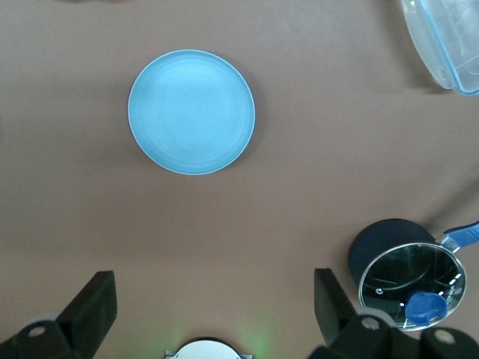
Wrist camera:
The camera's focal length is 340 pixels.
forward distance from the jaw tips along the tool axis to the blue plate at (190, 102) (centimetres): 39.4
the blue plate at (190, 102) side relative to gripper (left/right): left
Cam view up-or-down from the gripper axis for the blue plate at (190, 102): up
